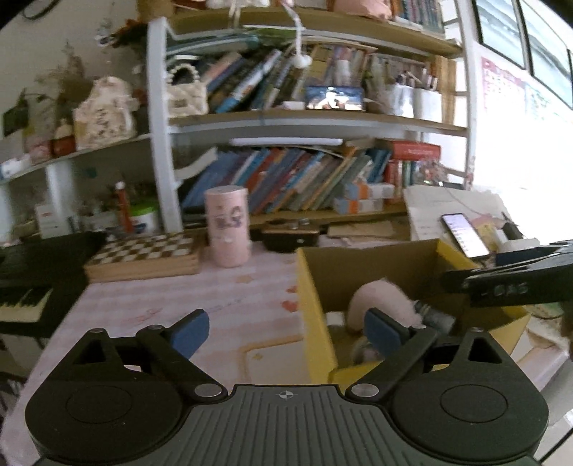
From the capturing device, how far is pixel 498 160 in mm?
1080

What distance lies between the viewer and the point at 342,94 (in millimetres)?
611

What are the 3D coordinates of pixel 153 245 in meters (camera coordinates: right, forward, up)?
(-0.314, 0.569, 0.006)

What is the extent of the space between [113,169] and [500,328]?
1069mm

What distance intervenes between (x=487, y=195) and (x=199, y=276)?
802 mm

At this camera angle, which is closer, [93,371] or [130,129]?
[93,371]

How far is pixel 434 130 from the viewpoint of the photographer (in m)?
0.775

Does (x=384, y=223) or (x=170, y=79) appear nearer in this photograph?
(x=170, y=79)

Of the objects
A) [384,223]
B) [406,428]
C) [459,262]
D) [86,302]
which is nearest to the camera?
[406,428]

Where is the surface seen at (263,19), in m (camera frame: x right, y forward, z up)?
(-0.064, 0.495, 0.578)

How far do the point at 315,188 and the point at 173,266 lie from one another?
0.447 meters

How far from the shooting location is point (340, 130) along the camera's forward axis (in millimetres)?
800

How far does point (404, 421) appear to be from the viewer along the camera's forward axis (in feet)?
0.153

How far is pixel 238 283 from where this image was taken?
50.4cm

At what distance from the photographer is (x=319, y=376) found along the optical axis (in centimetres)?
22.0

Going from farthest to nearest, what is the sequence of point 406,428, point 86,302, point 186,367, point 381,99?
point 381,99 → point 86,302 → point 186,367 → point 406,428

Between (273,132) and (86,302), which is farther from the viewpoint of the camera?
(273,132)

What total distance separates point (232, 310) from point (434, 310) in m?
0.318

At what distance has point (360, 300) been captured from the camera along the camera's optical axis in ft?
1.126

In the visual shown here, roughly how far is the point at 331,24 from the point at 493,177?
3.840ft

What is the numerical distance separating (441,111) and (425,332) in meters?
0.890

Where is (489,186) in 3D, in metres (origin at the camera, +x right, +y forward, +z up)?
(1.064, 1.106, 0.322)

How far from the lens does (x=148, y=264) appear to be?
0.507 metres
